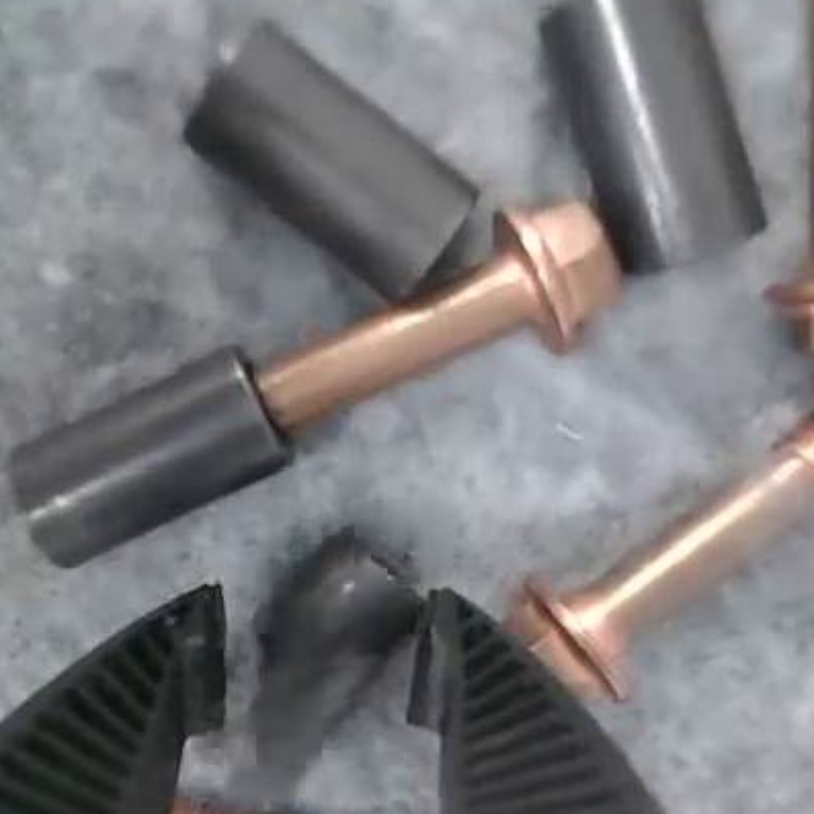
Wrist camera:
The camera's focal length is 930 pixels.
Vertical direction of the sleeved bolt from the loose sleeve at <333, 163> in the frame: down
The vertical direction in the picture that takes the blurred dark sleeve at <329, 646> to the loose sleeve at <333, 163> is up.
